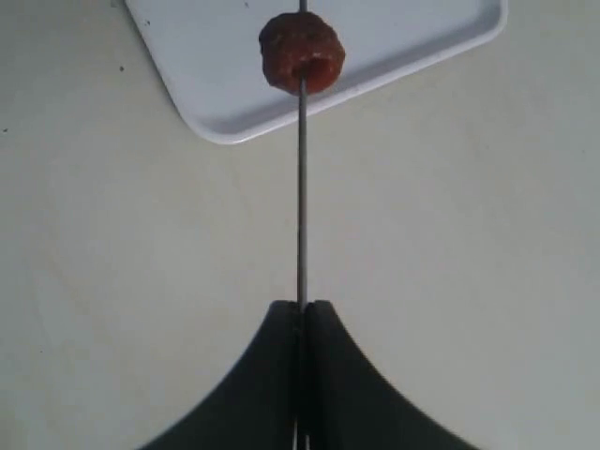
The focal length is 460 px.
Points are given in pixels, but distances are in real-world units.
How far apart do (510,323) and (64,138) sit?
30.7 centimetres

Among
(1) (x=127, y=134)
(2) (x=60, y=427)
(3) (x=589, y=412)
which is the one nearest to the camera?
(2) (x=60, y=427)

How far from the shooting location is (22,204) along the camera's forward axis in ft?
0.878

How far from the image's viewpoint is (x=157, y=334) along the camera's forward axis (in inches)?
10.59

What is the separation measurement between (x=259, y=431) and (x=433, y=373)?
26.0 centimetres

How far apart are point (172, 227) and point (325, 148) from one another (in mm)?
111

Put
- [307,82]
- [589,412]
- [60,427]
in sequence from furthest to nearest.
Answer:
[589,412], [60,427], [307,82]

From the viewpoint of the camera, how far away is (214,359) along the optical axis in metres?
0.272

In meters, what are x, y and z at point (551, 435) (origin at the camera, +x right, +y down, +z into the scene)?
(0.163, 0.148, 0.301)

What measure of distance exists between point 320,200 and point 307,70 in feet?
0.595

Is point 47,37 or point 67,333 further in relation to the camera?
point 47,37

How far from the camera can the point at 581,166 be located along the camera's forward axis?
34.2 cm

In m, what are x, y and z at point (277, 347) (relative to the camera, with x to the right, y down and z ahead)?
(-0.004, 0.028, 0.091)

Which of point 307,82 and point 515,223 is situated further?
point 515,223

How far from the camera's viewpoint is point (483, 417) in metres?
0.296

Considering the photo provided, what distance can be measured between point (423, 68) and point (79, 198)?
244mm

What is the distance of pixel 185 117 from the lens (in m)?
0.290

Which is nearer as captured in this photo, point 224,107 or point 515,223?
point 224,107

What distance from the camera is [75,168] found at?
276 millimetres

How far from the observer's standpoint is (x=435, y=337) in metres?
0.300

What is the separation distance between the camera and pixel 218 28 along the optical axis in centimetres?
30.9

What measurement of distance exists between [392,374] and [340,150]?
5.80 inches

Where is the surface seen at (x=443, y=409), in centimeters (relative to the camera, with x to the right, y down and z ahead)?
(9.1, 12.7, 29.3)
